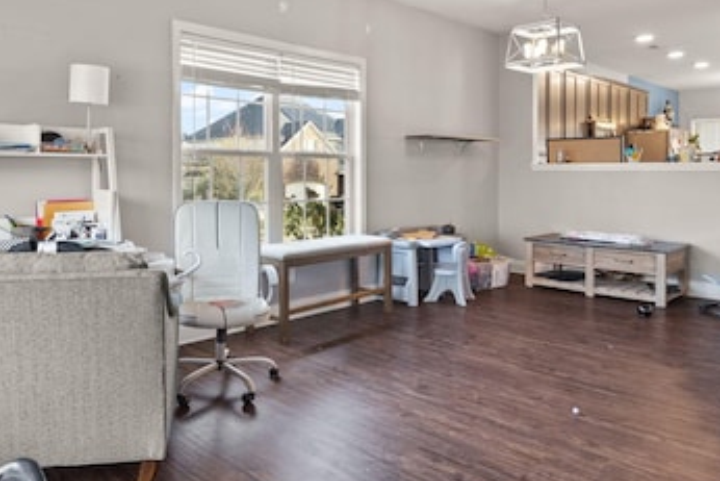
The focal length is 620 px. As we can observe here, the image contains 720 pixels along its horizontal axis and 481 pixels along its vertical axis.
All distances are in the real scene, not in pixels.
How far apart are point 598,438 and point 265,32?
3.50 m

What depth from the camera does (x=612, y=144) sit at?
671cm

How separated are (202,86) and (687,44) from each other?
21.6 feet

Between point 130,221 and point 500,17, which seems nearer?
point 130,221

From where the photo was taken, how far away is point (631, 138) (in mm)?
6861

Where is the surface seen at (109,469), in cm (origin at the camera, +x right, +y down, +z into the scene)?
(-102, 92, 255)

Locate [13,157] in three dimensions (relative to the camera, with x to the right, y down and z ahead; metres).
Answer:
(-1.94, -0.47, 3.32)

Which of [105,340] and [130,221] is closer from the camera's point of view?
[105,340]

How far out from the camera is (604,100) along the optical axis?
9.08 m

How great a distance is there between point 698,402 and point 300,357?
2217mm

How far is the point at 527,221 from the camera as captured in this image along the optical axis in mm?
7282

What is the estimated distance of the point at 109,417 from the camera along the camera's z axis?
227 cm

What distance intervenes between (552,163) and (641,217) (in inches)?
44.8

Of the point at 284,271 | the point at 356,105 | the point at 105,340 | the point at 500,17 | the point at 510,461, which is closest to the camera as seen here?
the point at 105,340

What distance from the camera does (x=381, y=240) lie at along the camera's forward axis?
5262 mm

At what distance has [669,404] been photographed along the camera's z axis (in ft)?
11.0

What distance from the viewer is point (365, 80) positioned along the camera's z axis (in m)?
5.52

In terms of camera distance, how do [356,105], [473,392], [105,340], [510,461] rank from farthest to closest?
[356,105] → [473,392] → [510,461] → [105,340]

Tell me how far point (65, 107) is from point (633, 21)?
232 inches

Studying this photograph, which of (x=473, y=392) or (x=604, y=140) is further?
(x=604, y=140)

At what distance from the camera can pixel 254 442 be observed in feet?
9.24

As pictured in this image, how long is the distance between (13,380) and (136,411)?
1.43 ft

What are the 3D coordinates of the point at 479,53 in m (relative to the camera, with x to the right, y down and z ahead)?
(1.35, -2.15, 7.03)
